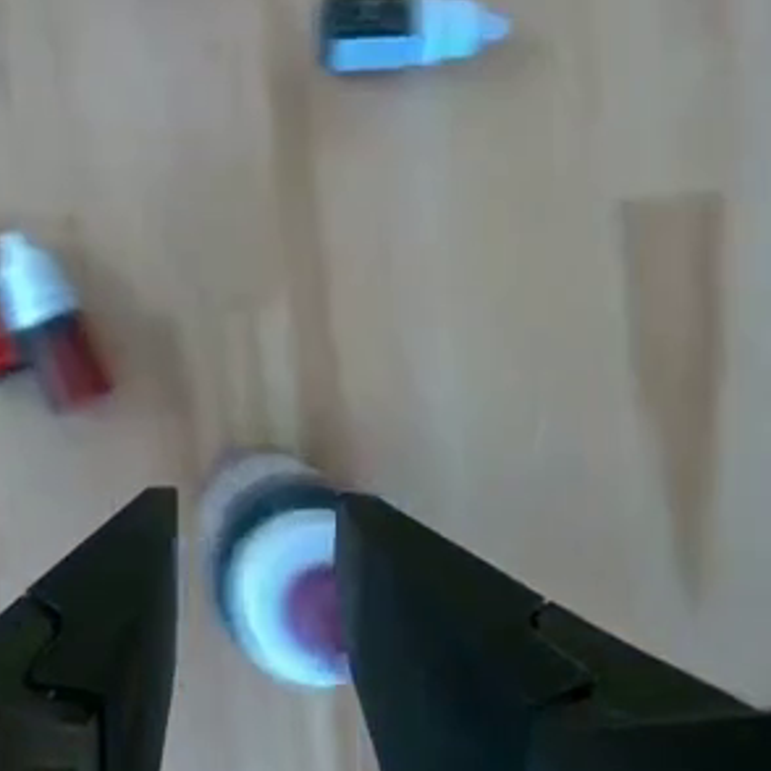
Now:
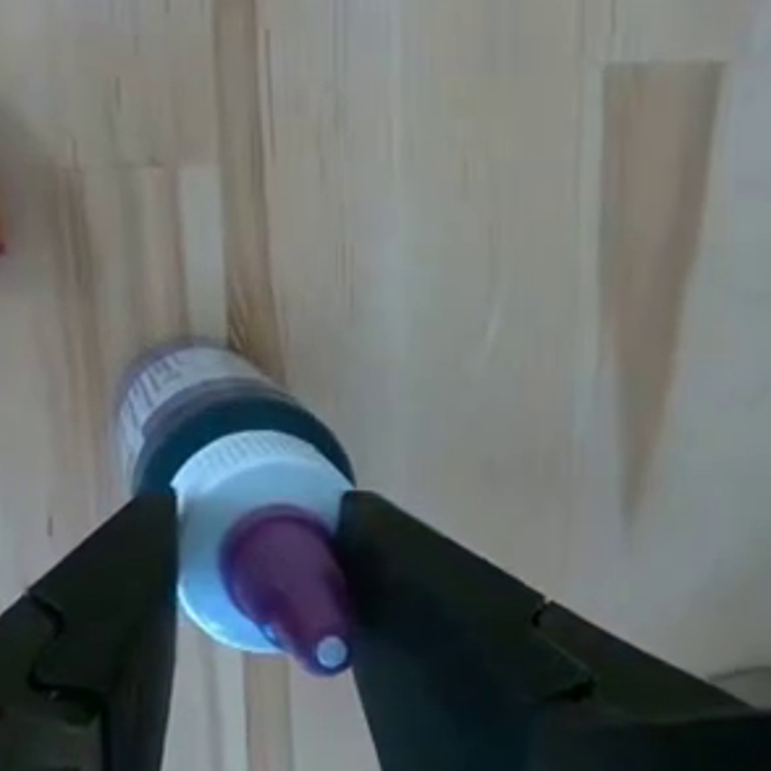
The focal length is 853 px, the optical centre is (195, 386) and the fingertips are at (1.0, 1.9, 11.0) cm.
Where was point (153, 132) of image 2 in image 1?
[234, 284]
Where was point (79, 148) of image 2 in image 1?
[175, 300]
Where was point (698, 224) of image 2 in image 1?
[720, 327]
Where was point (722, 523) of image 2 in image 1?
out of view
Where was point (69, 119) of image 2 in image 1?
[166, 278]
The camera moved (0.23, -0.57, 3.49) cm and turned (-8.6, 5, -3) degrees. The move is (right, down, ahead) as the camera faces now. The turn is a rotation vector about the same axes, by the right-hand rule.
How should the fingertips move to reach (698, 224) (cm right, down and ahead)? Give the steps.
Same point in image 1: (720, 327)
Lens distortion: small
Corrected for the turn = (720, 327) rotated by (8.6, -5, 3) degrees = (637, 227)
Shift in x = 637 - 698 = -61 px
Pixels from centre = 637 - 195 = 442 px
Depth = (focal length * move right - pixels from centre * move ahead) / shift = (853 * 0.23 - 442 * 3.49) / (-61) = (196.19 - 1542.58) / (-61) = -1346.39 / (-61) = 22.1 cm
Right of the camera = (x - centre x) * depth / focal length = (698 - 195) * 22.1 / 853 = 13.0 cm
Down from the camera = (y - centre y) * depth / focal length = (224 - 386) * 22.1 / 853 = -4.2 cm
Offset = (right, down, depth) - fingertips = (13.0, -4.2, 22.1) - (1.0, 1.9, 11.0) = (12.0, -6.1, 11.1) cm
Between the fingers? no
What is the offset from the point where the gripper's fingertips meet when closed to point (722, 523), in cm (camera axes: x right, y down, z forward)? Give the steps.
Same point in image 1: out of view, so can't triangulate
Depth: about 22.9 cm
Right of the camera: about 14.3 cm
Down from the camera: about 3.7 cm
Offset = (right, down, depth) - fingertips = (14.3, 3.7, 22.9) - (1.0, 1.9, 11.0) = (13.3, 1.8, 11.9) cm
Between the fingers? no
